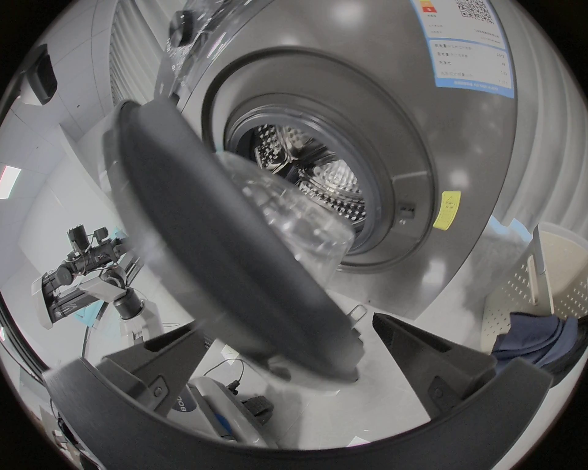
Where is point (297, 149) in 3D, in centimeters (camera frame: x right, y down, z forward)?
(1.1, -32.3, 55.9)

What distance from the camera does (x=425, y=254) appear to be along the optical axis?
7.50 inches

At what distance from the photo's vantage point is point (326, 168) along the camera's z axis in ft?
1.786

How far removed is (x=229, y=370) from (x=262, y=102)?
87.5 centimetres

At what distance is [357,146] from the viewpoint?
0.149 m

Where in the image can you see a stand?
(92, 270)

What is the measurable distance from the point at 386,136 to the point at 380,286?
1.089 feet

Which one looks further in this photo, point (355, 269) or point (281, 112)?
point (355, 269)

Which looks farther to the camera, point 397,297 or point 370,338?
point 370,338

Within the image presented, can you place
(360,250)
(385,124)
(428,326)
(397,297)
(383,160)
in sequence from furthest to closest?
(428,326) > (397,297) > (360,250) > (383,160) > (385,124)

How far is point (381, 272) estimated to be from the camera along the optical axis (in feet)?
0.973

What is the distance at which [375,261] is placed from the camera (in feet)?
0.930

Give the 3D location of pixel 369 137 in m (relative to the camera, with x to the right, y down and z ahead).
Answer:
(0.073, -0.095, 0.134)

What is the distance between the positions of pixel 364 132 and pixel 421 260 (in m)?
0.201

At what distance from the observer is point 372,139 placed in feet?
0.433

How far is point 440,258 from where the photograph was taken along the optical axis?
176 millimetres

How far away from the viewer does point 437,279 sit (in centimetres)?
20.7
